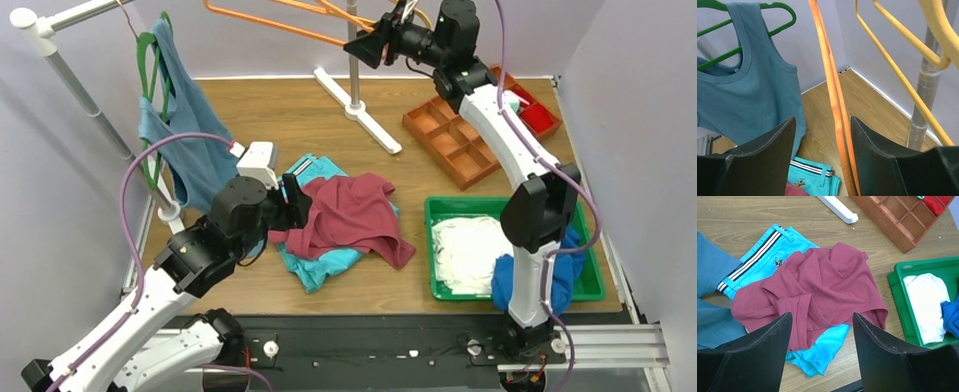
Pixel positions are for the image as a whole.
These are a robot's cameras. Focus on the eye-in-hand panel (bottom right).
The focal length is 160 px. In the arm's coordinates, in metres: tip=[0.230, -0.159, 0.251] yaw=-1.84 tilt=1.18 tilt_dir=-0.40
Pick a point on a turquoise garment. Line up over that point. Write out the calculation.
Turquoise garment: at (763, 249)
Spot straight below the gripper: (799, 329)
Offset right in the image: about -0.086 m
Offset up in the image: about 0.172 m
Image right, in the arm's axes = (cos(yaw), sin(yaw)) = (cos(-1.84), sin(-1.84)) = (-0.266, -0.964)
Image up, in the arm's axes = (-sin(yaw), cos(yaw)) = (0.964, -0.266)
Move = offset right * image right + offset up * image up = -0.086 * (-0.266, -0.964) + 0.172 * (0.964, -0.266) = (0.189, 0.037) m
Target = tip + move = (0.230, -0.159) + (0.189, 0.037) = (0.419, -0.122) m
Length of the move = sqrt(0.189^2 + 0.037^2) = 0.193 m
Lined up already (within 0.02 m)? 0.193 >= 0.02, so no
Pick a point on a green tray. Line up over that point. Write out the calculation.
Green tray: at (926, 263)
Spot straight below the gripper: (799, 329)
Offset right in the image: about 0.359 m
Offset up in the image: about 0.198 m
Image right, in the arm's axes = (cos(yaw), sin(yaw)) = (cos(-1.84), sin(-1.84)) = (-0.266, -0.964)
Image up, in the arm's axes = (-sin(yaw), cos(yaw)) = (0.964, -0.266)
Move = offset right * image right + offset up * image up = 0.359 * (-0.266, -0.964) + 0.198 * (0.964, -0.266) = (0.095, -0.399) m
Target = tip + move = (0.230, -0.159) + (0.095, -0.399) = (0.325, -0.558) m
Length of the move = sqrt(0.095^2 + (-0.399)^2) = 0.410 m
Lined up already (within 0.02 m)? 0.410 >= 0.02, so no
